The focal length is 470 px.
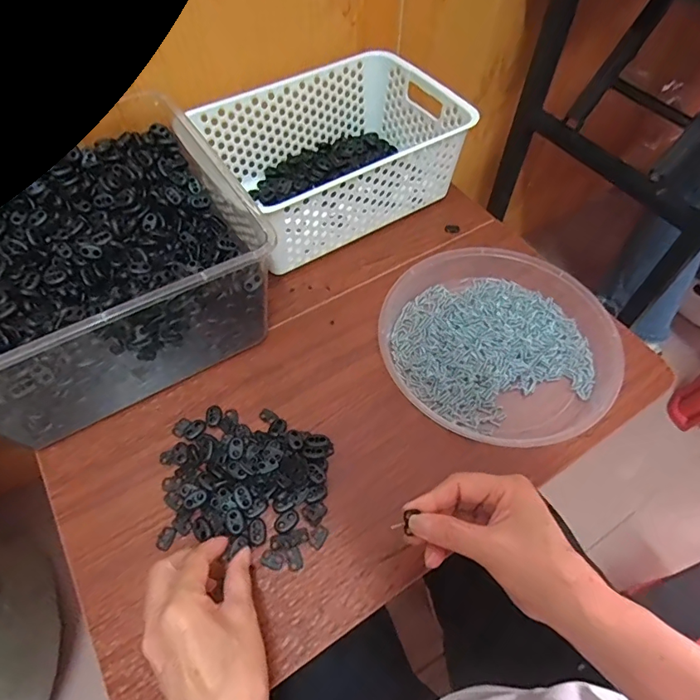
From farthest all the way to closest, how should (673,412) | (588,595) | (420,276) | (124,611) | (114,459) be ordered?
(673,412) → (420,276) → (114,459) → (124,611) → (588,595)

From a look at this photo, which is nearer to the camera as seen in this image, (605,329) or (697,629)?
(605,329)

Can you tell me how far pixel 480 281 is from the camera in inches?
21.97

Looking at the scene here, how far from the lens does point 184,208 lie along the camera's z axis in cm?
50.6

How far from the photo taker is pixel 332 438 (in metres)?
0.449

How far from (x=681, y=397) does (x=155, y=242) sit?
1.131m

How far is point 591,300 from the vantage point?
1.657 feet

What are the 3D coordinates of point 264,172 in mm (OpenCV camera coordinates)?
(-118, -246, 656)

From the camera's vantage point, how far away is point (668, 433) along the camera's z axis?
1.031 metres

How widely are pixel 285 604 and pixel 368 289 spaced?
0.333 metres

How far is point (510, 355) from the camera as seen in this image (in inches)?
19.17

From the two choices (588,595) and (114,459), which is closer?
(588,595)

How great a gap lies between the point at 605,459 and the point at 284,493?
907mm

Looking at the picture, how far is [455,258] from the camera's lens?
54.7cm

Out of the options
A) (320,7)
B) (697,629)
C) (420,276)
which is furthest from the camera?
(697,629)

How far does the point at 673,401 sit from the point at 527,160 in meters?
0.668

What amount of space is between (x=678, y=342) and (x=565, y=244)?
0.384 meters

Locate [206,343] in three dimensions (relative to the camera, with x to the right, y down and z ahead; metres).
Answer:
(-0.140, -0.006, 0.460)

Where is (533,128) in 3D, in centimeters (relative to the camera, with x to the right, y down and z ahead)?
(32.1, -38.7, 82.8)

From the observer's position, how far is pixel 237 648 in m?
0.297

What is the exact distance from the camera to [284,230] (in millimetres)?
500

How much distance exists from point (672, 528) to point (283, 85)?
3.670 feet

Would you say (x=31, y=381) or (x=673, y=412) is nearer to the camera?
(x=31, y=381)
